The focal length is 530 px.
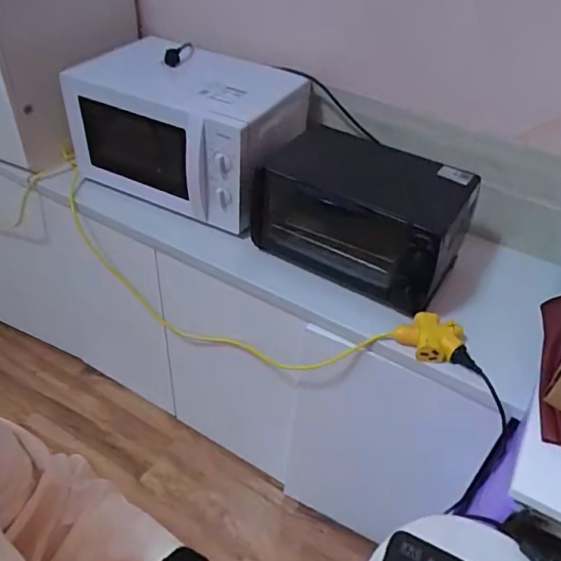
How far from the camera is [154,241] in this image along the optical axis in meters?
1.073

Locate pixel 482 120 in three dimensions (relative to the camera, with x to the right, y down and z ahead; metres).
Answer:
(0.354, -0.280, 0.922)

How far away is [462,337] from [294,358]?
32.8cm

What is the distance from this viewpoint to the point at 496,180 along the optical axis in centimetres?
105.7

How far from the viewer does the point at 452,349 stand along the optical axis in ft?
2.853

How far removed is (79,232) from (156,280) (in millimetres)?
228

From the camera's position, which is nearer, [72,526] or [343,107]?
[72,526]

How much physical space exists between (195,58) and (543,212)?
30.19 inches

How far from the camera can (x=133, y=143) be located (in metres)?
1.037

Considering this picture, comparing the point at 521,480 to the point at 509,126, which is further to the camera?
the point at 509,126

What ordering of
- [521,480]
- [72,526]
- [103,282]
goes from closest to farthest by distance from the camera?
[72,526] → [521,480] → [103,282]

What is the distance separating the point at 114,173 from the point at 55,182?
13.7 cm

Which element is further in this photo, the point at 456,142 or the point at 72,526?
the point at 456,142

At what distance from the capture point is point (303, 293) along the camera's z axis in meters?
0.978

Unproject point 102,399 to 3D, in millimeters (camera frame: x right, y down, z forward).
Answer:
(-520, 347, 1540)

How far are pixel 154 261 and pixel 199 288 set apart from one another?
0.115 m

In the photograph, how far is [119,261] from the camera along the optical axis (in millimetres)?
1170

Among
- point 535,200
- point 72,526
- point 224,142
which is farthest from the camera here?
point 535,200

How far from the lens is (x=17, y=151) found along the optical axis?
3.709ft

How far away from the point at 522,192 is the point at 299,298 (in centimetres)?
50.4

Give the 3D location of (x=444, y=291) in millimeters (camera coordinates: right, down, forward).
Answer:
(365, 24, 1171)

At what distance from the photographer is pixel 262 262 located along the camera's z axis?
1.035 meters

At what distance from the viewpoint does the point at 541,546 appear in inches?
25.78
